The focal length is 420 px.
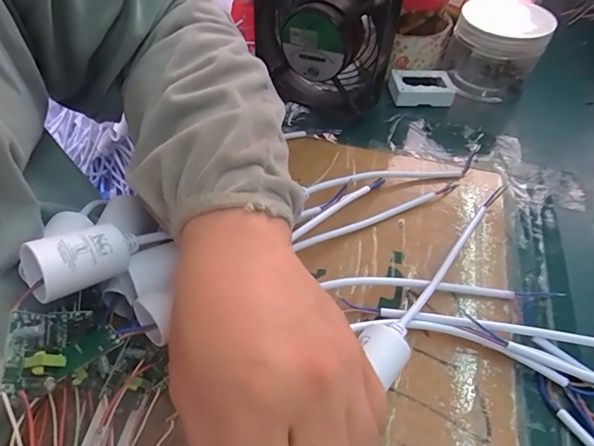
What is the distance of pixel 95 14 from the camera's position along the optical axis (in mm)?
245

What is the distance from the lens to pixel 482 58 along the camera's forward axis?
0.44 metres

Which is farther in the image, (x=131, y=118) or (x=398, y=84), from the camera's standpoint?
(x=398, y=84)

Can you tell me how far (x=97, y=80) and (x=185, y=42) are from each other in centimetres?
6.8

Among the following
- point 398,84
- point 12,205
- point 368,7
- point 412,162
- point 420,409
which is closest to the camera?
point 12,205

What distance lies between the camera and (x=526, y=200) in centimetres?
34.0

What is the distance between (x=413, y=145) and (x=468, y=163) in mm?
48

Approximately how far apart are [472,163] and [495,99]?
0.11m

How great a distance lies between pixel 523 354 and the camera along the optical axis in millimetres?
247

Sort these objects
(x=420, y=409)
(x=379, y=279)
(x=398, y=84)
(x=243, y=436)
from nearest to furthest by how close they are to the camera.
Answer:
(x=243, y=436) → (x=420, y=409) → (x=379, y=279) → (x=398, y=84)

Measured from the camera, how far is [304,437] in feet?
0.49

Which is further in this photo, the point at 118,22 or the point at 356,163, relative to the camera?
the point at 356,163

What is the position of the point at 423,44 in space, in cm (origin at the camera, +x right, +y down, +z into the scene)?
(12.0, -17.1, 41.0)

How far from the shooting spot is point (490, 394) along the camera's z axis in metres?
0.24

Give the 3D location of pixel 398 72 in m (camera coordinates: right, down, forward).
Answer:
(0.100, -0.149, 0.424)

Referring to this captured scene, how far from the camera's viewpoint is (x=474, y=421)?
9.09 inches

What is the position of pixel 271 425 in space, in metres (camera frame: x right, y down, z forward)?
(-0.009, 0.069, 0.145)

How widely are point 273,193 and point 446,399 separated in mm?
147

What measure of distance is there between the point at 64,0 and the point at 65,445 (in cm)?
23.5

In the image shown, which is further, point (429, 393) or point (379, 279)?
point (379, 279)

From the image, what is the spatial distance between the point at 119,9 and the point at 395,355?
10.25 inches

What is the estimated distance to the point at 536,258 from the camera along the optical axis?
0.30m

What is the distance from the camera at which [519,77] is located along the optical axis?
0.44 meters
